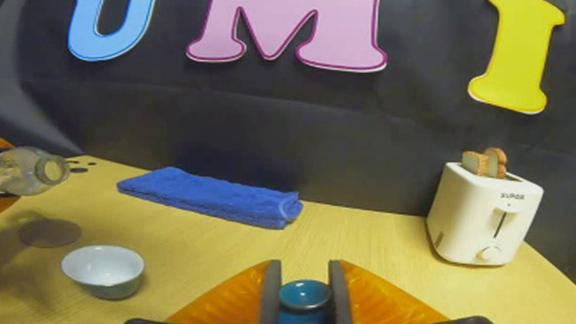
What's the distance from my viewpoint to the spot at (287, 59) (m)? 0.496 metres.
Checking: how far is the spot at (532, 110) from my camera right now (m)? 0.389 metres.
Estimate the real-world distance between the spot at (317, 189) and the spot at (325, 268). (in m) 0.237 metres.
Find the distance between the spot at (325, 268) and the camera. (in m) 0.349 metres.
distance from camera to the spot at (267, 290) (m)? 0.110 metres.
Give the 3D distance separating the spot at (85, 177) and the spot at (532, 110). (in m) 0.916 metres.
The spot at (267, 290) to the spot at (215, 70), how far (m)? 0.514 metres.
